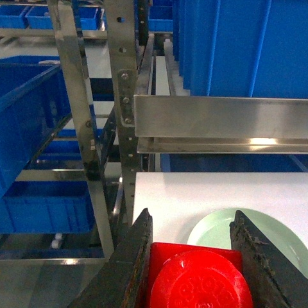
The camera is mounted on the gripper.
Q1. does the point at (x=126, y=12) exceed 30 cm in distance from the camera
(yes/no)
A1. Yes

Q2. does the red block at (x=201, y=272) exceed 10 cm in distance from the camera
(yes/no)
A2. No

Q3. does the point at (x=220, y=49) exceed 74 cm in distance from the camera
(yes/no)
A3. No

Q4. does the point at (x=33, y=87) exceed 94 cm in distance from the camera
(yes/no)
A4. No

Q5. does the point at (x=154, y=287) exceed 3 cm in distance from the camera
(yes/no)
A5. Yes

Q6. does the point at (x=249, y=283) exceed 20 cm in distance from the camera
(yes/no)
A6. No

